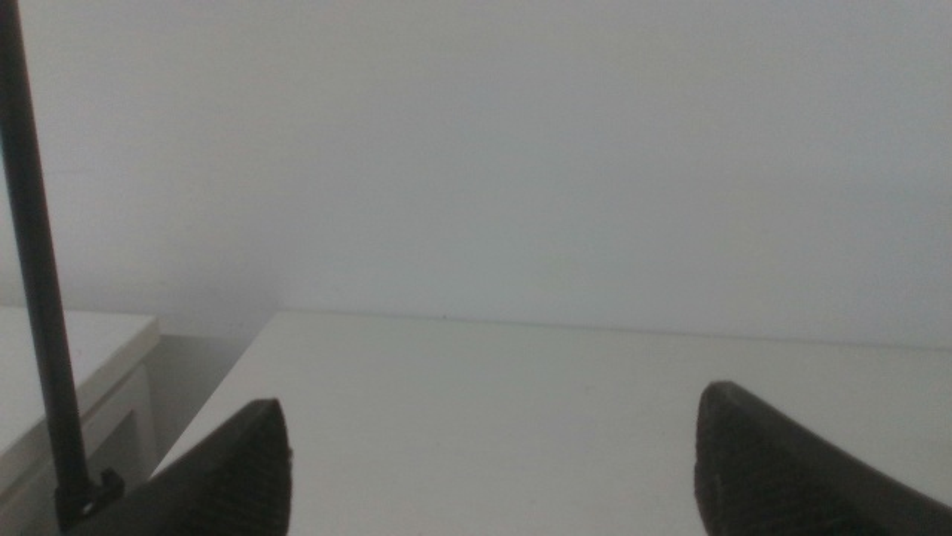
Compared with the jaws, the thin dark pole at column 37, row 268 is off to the left.
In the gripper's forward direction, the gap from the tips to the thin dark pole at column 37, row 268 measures 26.5 centimetres.
